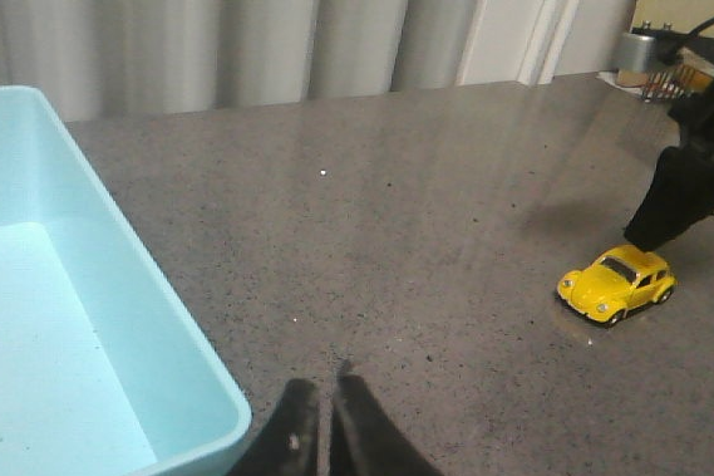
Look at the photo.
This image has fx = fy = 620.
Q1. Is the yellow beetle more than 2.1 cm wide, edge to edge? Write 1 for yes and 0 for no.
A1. 1

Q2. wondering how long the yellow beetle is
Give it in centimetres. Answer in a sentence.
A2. I'd put the yellow beetle at 7.9 cm.

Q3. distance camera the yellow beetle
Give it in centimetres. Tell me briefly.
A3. 46.3 cm from the camera.

